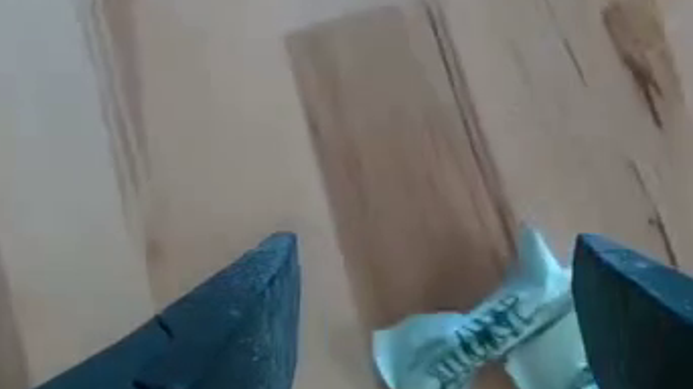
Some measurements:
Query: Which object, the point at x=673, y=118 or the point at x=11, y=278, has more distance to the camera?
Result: In terms of distance to the camera, between the point at x=673, y=118 and the point at x=11, y=278 the larger belongs to the point at x=11, y=278.
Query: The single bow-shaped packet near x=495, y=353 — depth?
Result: The single bow-shaped packet near x=495, y=353 sits 0.155 meters from the camera.
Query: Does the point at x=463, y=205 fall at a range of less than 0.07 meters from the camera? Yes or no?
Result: no
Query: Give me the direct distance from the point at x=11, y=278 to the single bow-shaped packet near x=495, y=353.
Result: Measured point to point, the point at x=11, y=278 and the single bow-shaped packet near x=495, y=353 are 0.125 meters apart.
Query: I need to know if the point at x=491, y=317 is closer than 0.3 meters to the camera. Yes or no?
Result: yes
